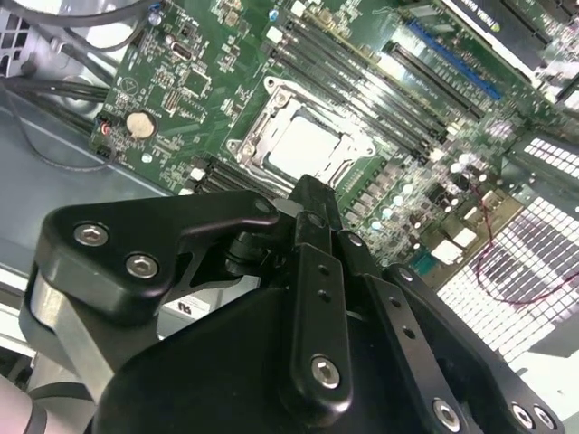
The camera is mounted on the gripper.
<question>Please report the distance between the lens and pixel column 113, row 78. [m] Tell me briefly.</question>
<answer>Close to 0.275m.</answer>
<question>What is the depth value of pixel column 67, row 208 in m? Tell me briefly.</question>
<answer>Estimated at 0.074m.</answer>
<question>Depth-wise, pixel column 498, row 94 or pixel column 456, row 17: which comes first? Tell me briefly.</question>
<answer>Pixel column 456, row 17 is closer to the camera.</answer>
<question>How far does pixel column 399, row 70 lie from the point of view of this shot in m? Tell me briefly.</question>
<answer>0.263m.</answer>
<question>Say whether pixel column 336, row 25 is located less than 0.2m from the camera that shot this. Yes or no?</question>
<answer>No</answer>
